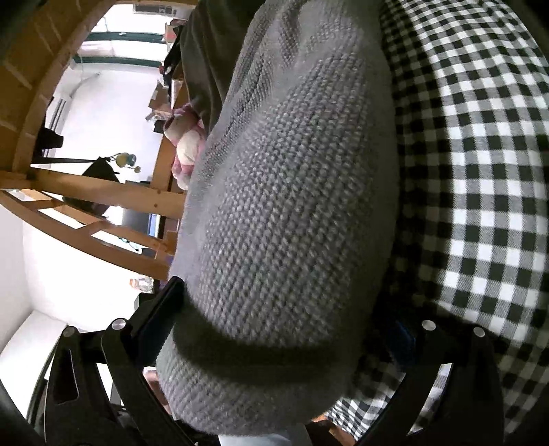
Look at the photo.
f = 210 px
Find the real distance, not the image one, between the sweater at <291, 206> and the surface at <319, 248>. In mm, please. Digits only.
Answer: 18
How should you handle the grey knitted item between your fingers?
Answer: Grip it gently and lift it slowly so the knit doesn't snag or stretch.
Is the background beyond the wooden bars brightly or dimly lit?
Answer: brightly lit
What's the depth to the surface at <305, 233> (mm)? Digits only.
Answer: 74
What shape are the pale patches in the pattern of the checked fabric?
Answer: small squares
